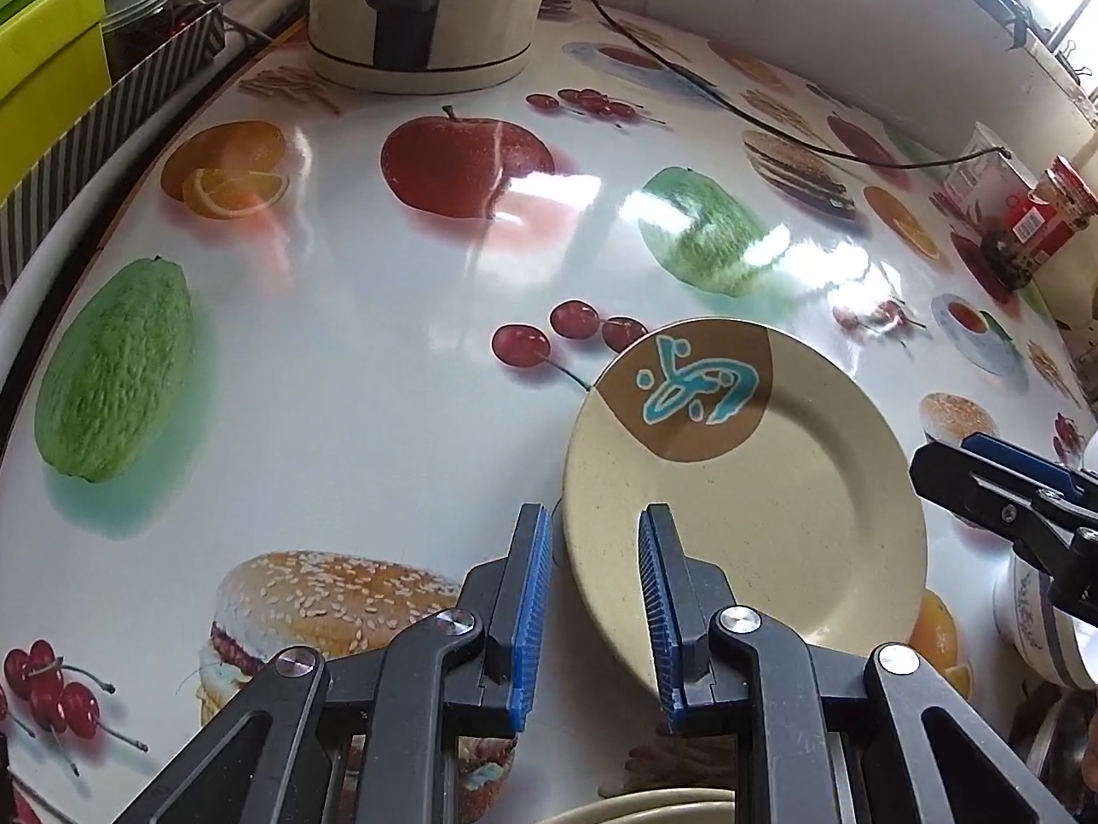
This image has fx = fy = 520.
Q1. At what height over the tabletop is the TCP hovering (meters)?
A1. 0.028 m

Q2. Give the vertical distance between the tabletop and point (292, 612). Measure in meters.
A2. 0.000 m

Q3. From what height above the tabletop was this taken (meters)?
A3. 0.153 m

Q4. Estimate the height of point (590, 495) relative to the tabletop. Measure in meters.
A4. 0.018 m

